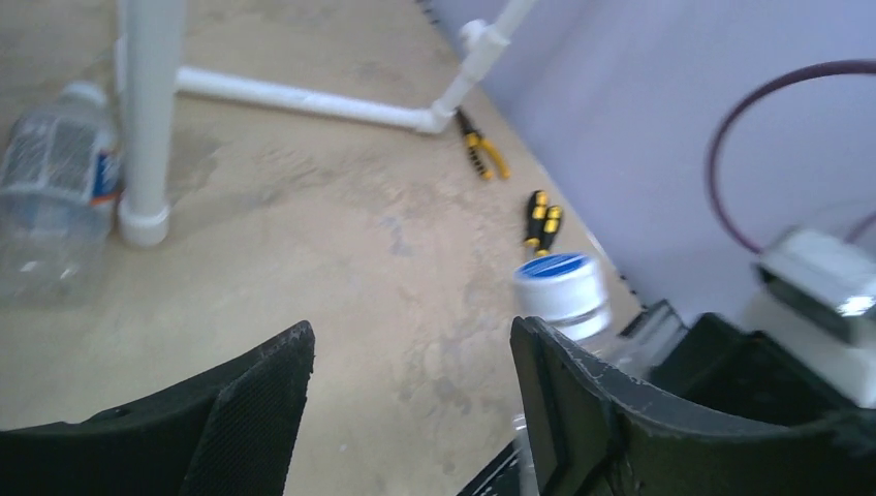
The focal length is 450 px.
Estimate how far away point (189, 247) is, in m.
0.404
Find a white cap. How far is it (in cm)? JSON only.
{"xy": [83, 90], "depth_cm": 37.6}
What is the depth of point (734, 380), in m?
0.202
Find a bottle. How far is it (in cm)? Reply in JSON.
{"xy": [59, 171], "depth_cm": 31.9}
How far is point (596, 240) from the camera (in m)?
0.805
